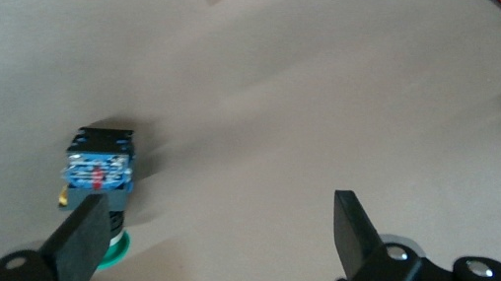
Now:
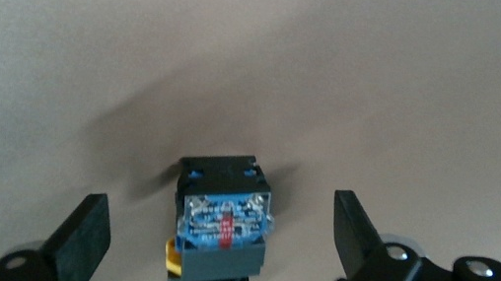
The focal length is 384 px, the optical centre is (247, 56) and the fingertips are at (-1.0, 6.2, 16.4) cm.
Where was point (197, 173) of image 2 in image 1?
[84, 138]
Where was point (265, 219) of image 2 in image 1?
[124, 172]
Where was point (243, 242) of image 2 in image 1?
[109, 187]
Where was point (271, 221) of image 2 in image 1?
[128, 174]
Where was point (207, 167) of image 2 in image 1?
[93, 135]
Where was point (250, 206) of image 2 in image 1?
[113, 163]
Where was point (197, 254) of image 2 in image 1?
[77, 192]
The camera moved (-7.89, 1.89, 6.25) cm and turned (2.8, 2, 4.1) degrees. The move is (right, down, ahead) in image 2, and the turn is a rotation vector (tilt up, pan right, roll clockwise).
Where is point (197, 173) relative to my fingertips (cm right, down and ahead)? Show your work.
Same point in image 1: (84, 138)
Lens distortion: small
Corrected for the turn = (84, 138) rotated by (-2.8, -2, -4.1) degrees = (73, 172)
Disparity in x = 73 - 197 = -124 px
Pixels from centre = 73 - 247 = -174 px
Depth = (focal length × move right - pixels from centre × move ahead) / disparity = (384 × (-7.89) - (-174) × 6.25) / (-124) = (-3029.76 - (-1087.5)) / (-124) = -1942.26 / (-124) = 15.7 cm
Right of the camera = (x - centre x) × depth / focal length = (197 - 247) × 15.7 / 384 = -2.0 cm
Down from the camera = (y - centre y) × depth / focal length = (173 - 56) × 15.7 / 384 = 4.8 cm
From the fingertips = (right, down, depth) - fingertips = (-2.0, 4.8, 15.7) - (-1.0, 6.2, 16.4) = (-1.0, -1.4, -0.7) cm
If I closed now, would that point be between the fingertips? maybe
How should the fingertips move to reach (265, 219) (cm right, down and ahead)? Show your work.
Same point in image 1: (124, 172)
Lens distortion: small
Corrected for the turn = (124, 172) rotated by (-2.8, -2, -4.1) degrees = (116, 204)
Disparity in x = 116 - 265 = -149 px
Pixels from centre = 116 - 247 = -131 px
Depth = (focal length × move right - pixels from centre × move ahead) / disparity = (384 × (-7.89) - (-131) × 6.25) / (-149) = (-3029.76 - (-818.75)) / (-149) = -2211.01 / (-149) = 14.8 cm
Right of the camera = (x - centre x) × depth / focal length = (265 - 247) × 14.8 / 384 = 0.7 cm
Down from the camera = (y - centre y) × depth / focal length = (219 - 56) × 14.8 / 384 = 6.3 cm
From the fingertips = (right, down, depth) - fingertips = (0.7, 6.3, 14.8) - (-1.0, 6.2, 16.4) = (1.7, 0.1, -1.6) cm
If I closed now, would that point be between the fingertips? yes
